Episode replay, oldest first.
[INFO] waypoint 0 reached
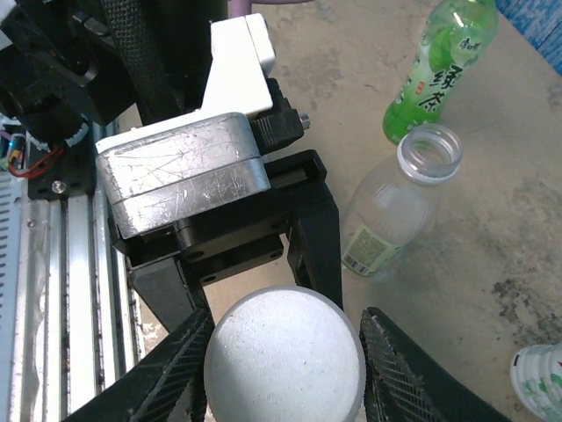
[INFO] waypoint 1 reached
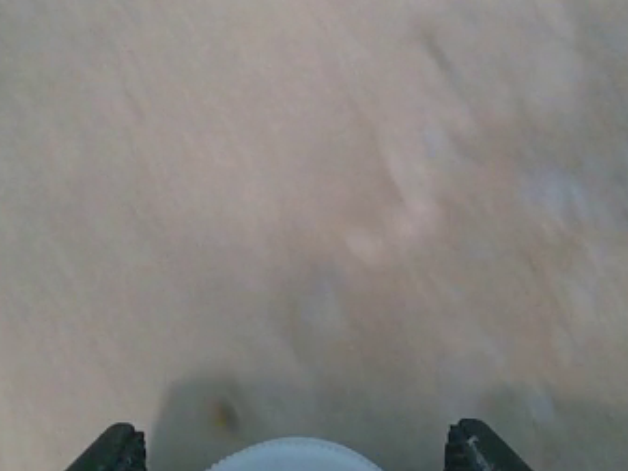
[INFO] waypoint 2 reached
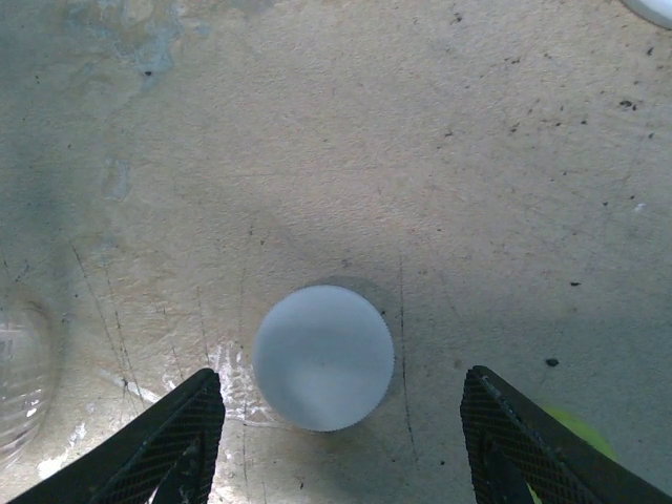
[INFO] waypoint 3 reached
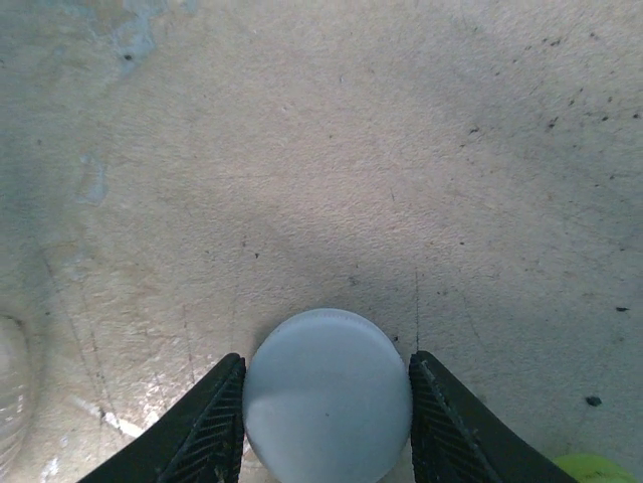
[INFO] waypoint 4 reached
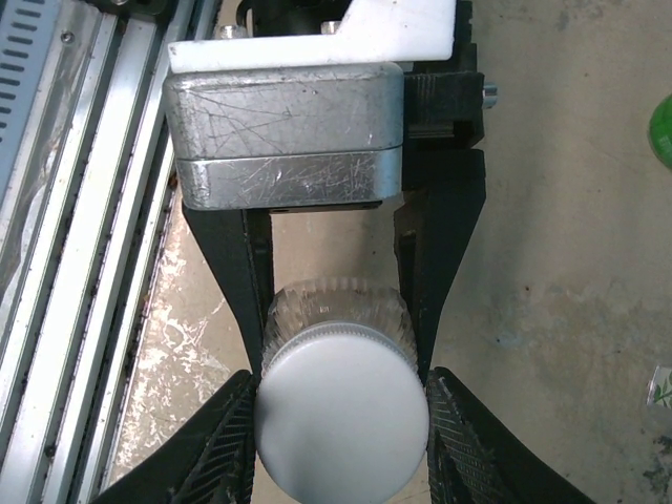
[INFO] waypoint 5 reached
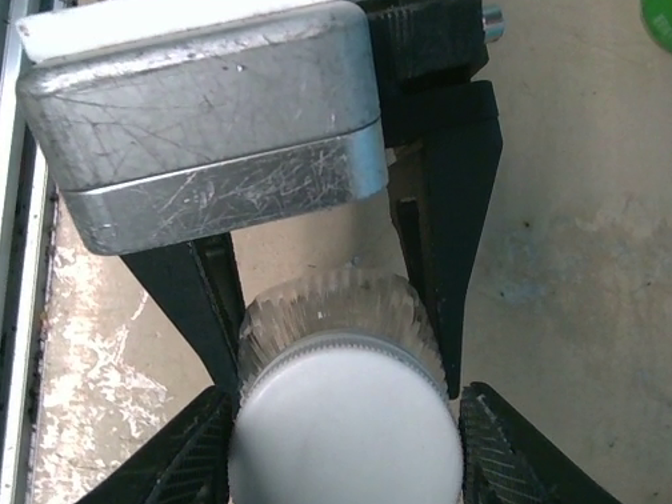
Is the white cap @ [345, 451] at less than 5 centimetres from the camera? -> no
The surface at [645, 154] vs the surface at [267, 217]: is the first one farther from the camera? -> yes
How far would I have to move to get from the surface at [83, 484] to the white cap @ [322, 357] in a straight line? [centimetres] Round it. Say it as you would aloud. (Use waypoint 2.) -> seven centimetres
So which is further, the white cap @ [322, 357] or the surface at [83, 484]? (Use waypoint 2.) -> the white cap @ [322, 357]
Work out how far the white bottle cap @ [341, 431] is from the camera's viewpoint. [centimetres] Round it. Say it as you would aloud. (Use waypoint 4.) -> nine centimetres
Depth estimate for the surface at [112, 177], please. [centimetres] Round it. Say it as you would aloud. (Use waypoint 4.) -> twenty-nine centimetres
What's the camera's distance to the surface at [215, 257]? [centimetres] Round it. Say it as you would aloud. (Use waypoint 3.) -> eleven centimetres
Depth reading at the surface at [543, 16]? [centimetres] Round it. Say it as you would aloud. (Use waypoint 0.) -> sixty centimetres
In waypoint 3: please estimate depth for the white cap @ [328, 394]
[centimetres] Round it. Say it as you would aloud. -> nine centimetres
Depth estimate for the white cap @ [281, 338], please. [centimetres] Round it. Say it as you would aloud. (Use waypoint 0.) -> eight centimetres
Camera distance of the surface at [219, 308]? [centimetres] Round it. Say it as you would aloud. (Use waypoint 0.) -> thirty-five centimetres
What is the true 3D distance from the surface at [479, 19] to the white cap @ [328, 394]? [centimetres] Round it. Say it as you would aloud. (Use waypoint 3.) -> eleven centimetres
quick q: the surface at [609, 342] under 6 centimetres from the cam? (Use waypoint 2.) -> no
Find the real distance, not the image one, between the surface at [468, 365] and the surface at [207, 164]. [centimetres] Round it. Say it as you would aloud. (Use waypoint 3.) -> nine centimetres
